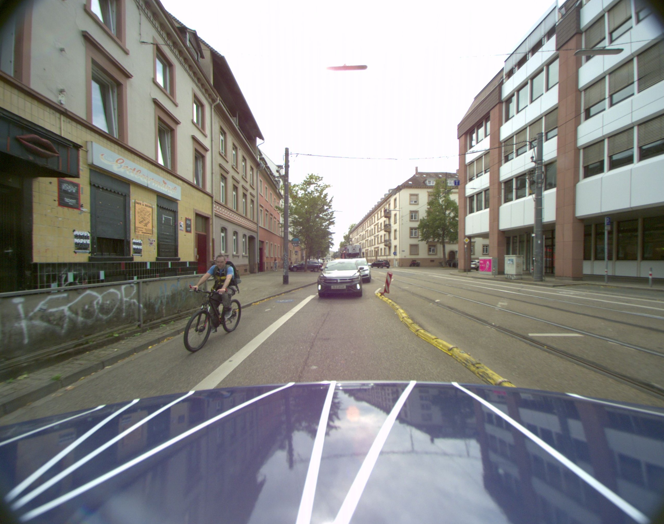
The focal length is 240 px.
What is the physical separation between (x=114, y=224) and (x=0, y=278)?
10.1ft

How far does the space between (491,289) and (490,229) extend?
1147 centimetres

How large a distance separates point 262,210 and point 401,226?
27.5 metres

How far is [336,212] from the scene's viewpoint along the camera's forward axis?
33.5m

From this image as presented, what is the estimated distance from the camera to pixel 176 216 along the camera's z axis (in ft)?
35.9

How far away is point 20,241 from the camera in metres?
5.35

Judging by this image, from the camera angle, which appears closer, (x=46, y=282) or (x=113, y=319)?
(x=113, y=319)

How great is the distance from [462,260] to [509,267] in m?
9.06

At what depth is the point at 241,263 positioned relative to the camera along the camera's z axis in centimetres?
1941

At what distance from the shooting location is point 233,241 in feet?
59.3

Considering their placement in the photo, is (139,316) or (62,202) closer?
(139,316)

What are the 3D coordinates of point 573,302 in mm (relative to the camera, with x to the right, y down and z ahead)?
(8844, 1495, 8553)

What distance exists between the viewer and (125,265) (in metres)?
7.98

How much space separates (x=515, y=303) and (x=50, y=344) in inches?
464

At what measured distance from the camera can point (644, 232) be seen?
13.7m

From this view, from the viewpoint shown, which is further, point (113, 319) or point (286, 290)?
point (286, 290)

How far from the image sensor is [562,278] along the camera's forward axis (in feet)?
47.7

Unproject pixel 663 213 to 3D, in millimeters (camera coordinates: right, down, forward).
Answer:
(16425, -2382, 11574)

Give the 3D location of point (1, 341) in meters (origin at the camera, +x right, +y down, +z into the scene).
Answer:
(-3.91, 0.94, 2.82)

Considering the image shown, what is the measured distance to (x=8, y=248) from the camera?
5.28 meters

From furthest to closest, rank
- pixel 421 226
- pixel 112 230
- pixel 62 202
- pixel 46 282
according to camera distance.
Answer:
1. pixel 421 226
2. pixel 112 230
3. pixel 62 202
4. pixel 46 282

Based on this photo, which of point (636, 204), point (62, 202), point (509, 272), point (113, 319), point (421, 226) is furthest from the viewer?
point (421, 226)

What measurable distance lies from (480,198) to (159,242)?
2767 centimetres
